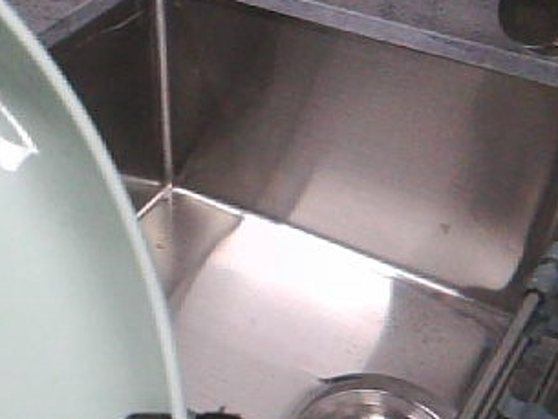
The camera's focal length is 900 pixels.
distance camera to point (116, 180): 130 mm.
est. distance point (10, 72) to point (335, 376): 547 mm.
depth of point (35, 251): 143 mm.
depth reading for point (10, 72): 142 mm.
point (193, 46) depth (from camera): 726 mm.
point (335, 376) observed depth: 663 mm.
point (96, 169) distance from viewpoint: 131 mm.
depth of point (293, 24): 672 mm.
